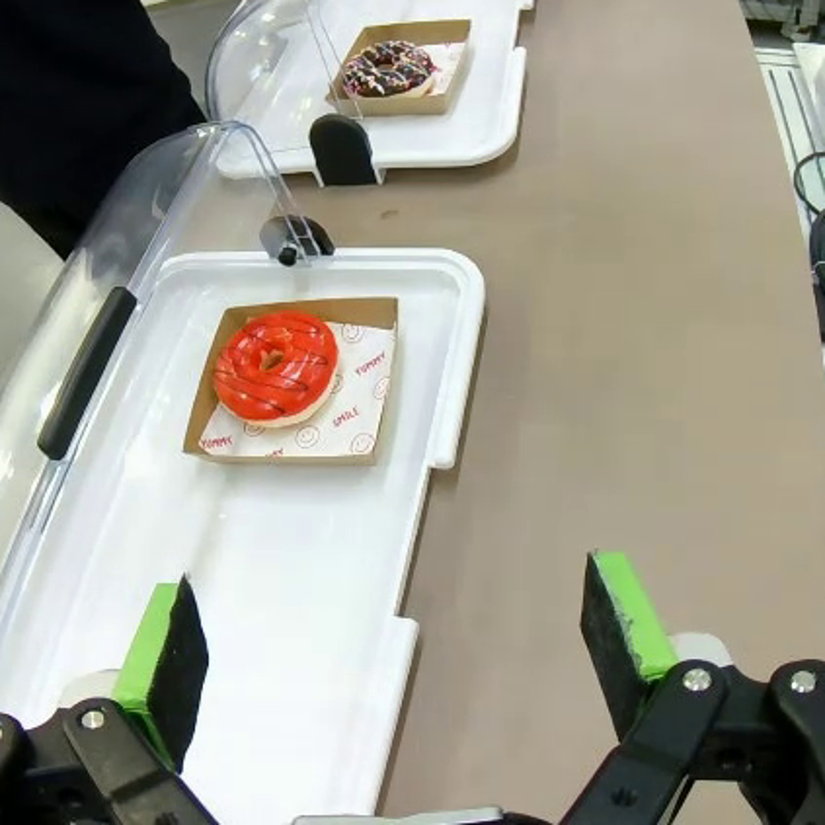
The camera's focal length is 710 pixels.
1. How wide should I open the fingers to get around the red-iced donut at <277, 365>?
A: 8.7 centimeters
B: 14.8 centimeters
A: 8.7 centimeters
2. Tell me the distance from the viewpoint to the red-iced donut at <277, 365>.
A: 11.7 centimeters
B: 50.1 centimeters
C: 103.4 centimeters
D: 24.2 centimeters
B: 50.1 centimeters
